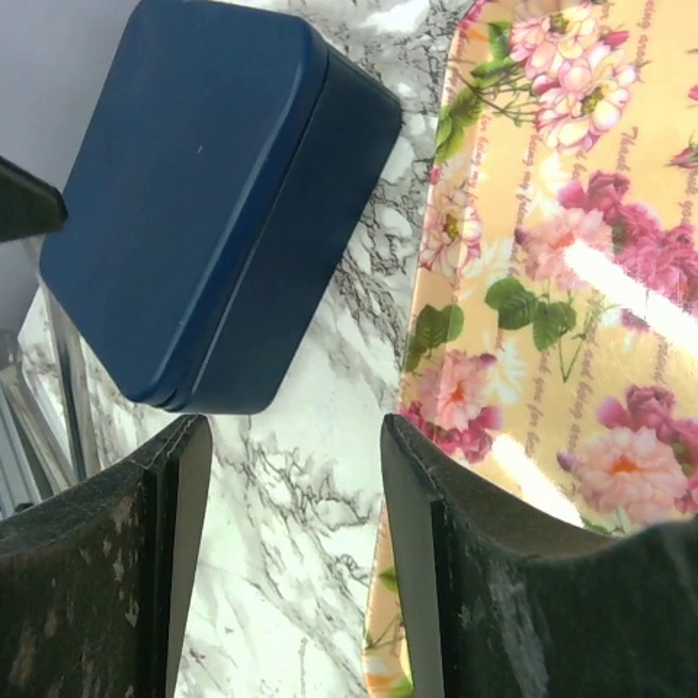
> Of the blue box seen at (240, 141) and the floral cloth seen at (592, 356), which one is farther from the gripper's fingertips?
blue box
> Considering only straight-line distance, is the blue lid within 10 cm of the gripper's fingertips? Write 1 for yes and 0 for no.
0
